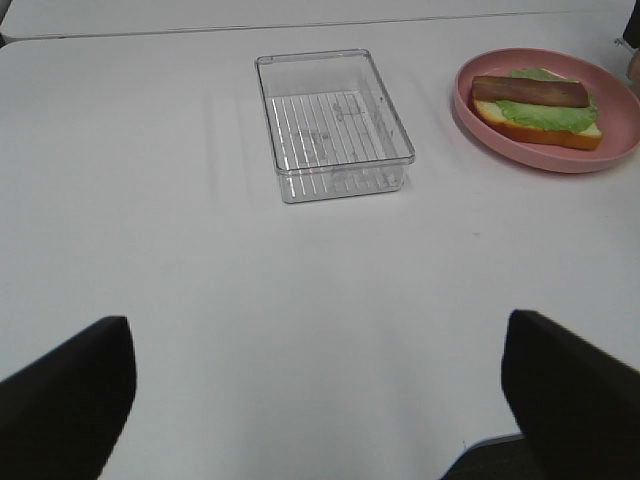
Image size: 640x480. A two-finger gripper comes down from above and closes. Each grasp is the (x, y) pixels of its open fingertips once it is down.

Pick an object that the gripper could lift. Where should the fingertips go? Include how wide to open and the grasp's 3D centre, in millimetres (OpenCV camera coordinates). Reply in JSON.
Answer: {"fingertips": [[364, 132], [409, 125]], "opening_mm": 52, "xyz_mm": [75, -97, 535]}

